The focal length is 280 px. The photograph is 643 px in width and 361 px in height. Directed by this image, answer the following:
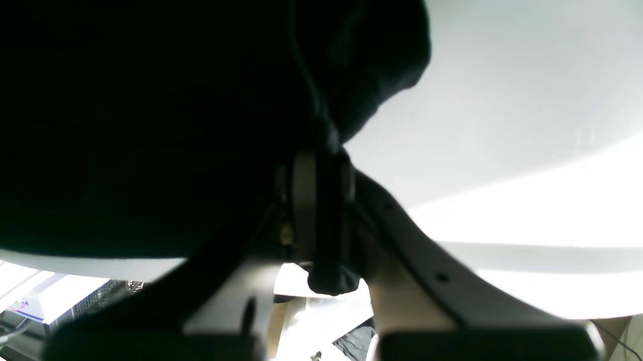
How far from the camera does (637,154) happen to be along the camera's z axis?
0.157 m

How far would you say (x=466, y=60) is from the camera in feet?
0.468

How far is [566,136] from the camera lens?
154 mm

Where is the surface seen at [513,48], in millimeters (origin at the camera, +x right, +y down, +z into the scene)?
(99, -68, 141)

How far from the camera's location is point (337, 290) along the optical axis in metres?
0.104

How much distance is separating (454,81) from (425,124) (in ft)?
0.085

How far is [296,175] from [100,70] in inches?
4.21

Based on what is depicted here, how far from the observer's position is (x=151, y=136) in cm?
13.0

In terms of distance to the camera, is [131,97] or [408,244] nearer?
[408,244]

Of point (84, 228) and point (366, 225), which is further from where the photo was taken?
point (84, 228)

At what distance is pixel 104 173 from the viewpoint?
0.135m

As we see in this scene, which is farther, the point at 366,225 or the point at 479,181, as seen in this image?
the point at 479,181

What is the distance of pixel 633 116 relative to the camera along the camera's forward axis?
151 millimetres

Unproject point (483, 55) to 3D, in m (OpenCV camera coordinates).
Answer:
(0.084, -0.065, 0.142)

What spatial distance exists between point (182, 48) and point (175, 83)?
0.60 inches

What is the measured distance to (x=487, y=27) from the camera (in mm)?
139

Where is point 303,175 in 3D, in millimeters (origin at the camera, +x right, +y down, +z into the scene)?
(-6, -2, 93)

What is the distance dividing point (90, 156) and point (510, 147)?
0.221 m

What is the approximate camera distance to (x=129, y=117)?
12.8 centimetres

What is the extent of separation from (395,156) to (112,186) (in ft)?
0.487

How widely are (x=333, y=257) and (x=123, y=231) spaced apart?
115mm
